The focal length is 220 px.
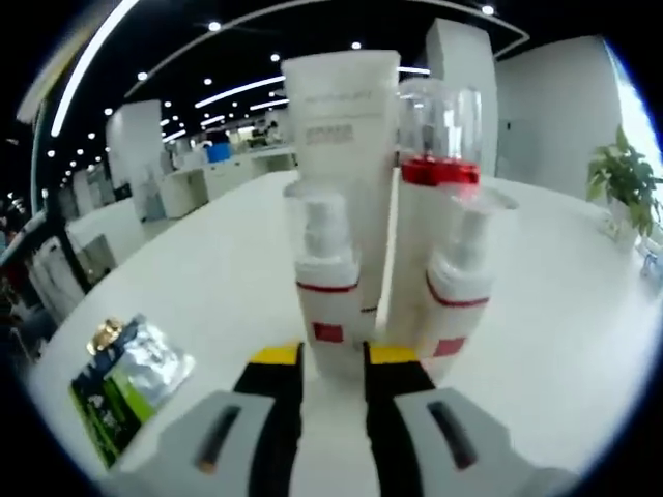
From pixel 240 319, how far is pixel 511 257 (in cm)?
34.6

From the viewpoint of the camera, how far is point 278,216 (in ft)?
1.336

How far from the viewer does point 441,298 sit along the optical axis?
0.073 m

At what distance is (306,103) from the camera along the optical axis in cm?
8.7

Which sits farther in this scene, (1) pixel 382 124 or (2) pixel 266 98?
(2) pixel 266 98

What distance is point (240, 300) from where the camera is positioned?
20.4 centimetres

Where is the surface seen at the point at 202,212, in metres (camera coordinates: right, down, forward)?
(-0.340, -0.087, 0.490)

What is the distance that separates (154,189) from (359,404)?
436.0cm

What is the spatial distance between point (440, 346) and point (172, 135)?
6.405 metres

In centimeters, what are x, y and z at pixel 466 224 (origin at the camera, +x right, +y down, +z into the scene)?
(4.4, -0.7, 6.2)

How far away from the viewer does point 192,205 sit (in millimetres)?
3120

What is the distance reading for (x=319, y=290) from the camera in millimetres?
88

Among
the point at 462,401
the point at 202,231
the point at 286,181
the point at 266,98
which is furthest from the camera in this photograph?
the point at 266,98

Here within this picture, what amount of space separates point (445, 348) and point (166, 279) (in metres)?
0.327

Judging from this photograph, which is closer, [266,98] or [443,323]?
[443,323]

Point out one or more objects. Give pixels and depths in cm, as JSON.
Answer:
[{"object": "red-collared bottle", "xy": [439, 155], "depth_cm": 8.0}, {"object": "small pump bottle", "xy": [327, 300], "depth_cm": 9.0}, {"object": "tall tube", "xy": [341, 124], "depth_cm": 8.8}]

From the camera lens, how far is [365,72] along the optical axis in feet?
0.252

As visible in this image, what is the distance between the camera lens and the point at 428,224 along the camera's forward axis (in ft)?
0.265
